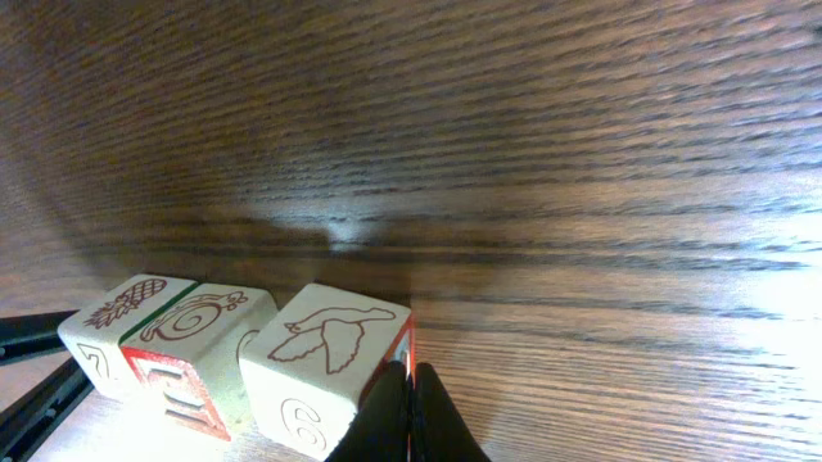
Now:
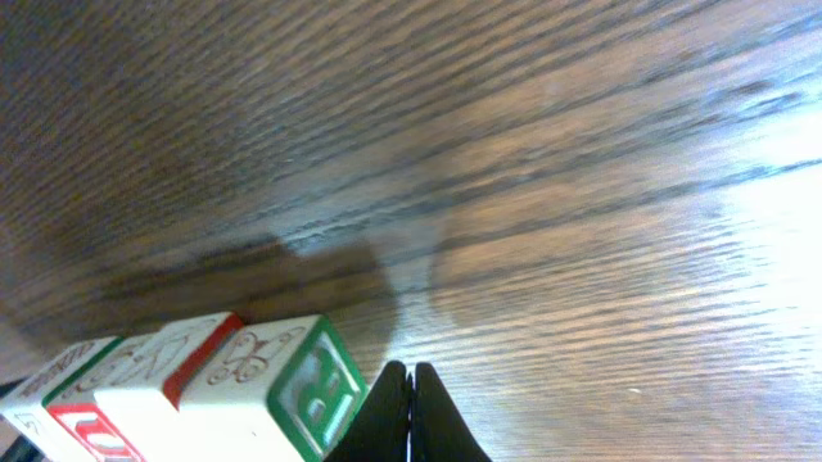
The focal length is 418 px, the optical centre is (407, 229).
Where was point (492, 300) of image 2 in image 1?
[659, 368]
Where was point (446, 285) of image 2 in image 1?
[611, 340]
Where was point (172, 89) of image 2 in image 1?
[370, 58]
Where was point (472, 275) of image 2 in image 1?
[648, 338]
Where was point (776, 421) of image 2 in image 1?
out of view
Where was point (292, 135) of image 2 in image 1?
[501, 145]
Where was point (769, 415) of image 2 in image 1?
out of view
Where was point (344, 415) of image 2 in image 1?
hidden
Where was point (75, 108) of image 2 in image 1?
[235, 49]
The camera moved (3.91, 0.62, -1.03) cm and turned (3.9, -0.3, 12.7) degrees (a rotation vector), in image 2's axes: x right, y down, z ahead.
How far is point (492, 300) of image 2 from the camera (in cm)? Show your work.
Match in image 1: (659, 368)
Lens distortion: small
Corrected for the turn = (659, 368) rotated by (-3.9, 0.3, -12.7) degrees = (695, 339)
Disparity in x = 695 − 492 = 203 px
Pixels from centre = 695 − 407 = 288 px
Depth = (focal length × move right − pixels from centre × move ahead) ÷ disparity = (418 × 3.91 − 288 × (-1.03)) ÷ 203 = (1634.38 − (-296.64)) ÷ 203 = 1931.02 ÷ 203 = 9.5 cm
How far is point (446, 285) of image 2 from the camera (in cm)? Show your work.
Match in image 1: (611, 340)
Lens distortion: small
Corrected for the turn = (611, 340) rotated by (-3.9, 0.3, -12.7) degrees = (640, 322)
Disparity in x = 640 − 446 = 194 px
Pixels from centre = 640 − 407 = 233 px
Depth = (focal length × move right − pixels from centre × move ahead) ÷ disparity = (418 × 3.91 − 233 × (-1.03)) ÷ 194 = (1634.38 − (-239.99)) ÷ 194 = 1874.37 ÷ 194 = 9.7 cm
